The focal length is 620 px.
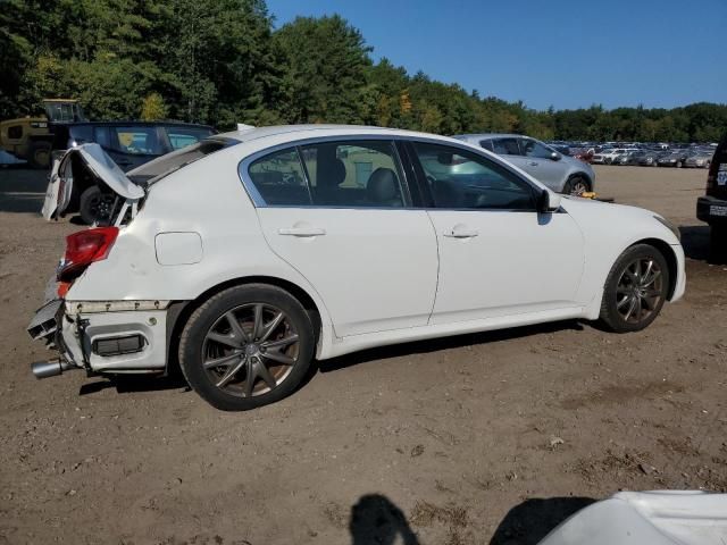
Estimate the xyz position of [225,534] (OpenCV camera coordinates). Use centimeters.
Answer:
(-57, 107, 256)

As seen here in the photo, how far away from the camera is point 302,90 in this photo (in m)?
55.8

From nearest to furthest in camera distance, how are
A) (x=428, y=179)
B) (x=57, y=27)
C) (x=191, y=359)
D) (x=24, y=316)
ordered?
1. (x=191, y=359)
2. (x=428, y=179)
3. (x=24, y=316)
4. (x=57, y=27)

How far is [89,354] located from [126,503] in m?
0.86

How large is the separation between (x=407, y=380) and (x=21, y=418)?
2.27 meters

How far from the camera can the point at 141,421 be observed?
349 cm

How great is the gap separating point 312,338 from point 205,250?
0.82m

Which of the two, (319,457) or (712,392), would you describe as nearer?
(319,457)

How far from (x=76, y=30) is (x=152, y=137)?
3356 centimetres

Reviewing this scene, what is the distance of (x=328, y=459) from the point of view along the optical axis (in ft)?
10.2

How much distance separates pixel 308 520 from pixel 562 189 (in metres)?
13.1

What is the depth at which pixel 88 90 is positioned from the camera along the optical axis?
35.9 meters

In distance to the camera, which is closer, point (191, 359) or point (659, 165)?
point (191, 359)

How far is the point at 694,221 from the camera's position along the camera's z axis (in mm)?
11492

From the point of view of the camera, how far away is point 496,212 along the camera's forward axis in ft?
13.5

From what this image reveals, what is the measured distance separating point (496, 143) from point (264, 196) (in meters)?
11.5

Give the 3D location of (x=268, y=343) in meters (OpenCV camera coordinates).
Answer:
(-0.54, 0.40, 3.56)

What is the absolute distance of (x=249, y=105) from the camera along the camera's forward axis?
48.6m

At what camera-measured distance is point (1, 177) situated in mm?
20812

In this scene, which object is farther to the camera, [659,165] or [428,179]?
[659,165]

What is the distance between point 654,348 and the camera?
4641 mm

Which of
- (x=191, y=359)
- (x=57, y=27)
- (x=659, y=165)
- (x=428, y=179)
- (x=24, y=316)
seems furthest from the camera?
(x=659, y=165)

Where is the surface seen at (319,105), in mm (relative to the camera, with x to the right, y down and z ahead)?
(-4142, -15867, 59156)
